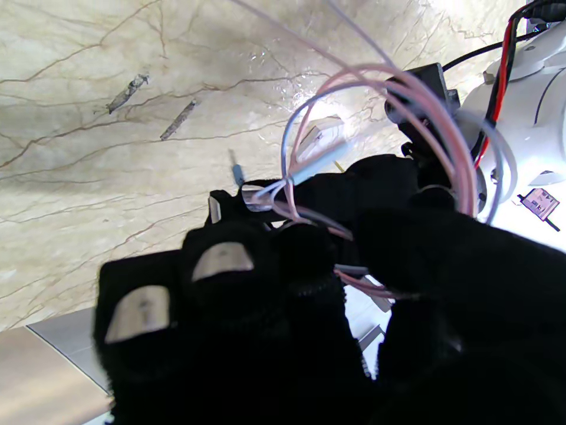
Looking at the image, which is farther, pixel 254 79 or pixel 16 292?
pixel 16 292

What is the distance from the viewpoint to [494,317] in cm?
5.3

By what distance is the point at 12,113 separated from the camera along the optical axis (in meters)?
0.228

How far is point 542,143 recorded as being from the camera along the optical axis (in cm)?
20.3

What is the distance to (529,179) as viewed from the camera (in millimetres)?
219

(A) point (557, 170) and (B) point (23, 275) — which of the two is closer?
(A) point (557, 170)

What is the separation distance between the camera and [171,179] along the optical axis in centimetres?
36.4

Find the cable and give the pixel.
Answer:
(446, 135)

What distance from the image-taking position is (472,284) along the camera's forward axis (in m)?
0.058

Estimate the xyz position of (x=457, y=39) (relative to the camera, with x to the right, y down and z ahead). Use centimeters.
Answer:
(27.3, -26.9, 47.4)

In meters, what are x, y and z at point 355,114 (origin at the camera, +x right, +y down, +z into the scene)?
(0.111, -0.149, 0.480)

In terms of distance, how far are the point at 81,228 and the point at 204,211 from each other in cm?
14.3

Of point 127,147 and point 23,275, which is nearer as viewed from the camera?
point 127,147

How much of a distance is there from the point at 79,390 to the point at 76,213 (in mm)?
266

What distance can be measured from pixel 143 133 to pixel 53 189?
0.283 ft

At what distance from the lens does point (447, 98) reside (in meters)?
0.207

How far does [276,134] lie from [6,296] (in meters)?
0.338

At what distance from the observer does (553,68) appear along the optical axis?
0.688ft
